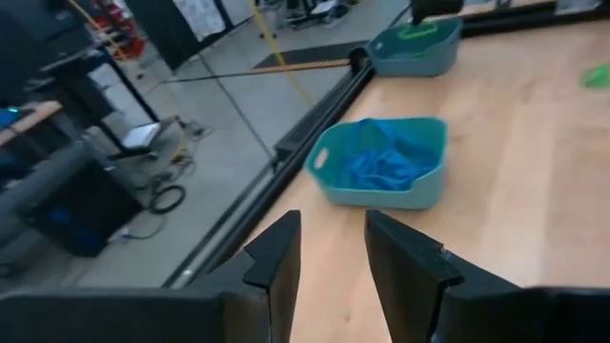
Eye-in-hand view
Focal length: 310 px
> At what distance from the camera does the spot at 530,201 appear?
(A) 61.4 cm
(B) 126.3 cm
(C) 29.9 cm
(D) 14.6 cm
(C)
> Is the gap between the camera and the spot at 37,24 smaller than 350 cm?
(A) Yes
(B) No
(A)
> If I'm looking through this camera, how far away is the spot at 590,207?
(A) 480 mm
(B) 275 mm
(B)
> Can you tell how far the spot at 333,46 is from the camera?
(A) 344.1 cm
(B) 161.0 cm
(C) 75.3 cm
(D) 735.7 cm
(A)
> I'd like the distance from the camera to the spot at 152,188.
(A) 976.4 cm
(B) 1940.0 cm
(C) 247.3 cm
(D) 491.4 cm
(C)
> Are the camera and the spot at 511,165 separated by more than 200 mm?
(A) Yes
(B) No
(A)
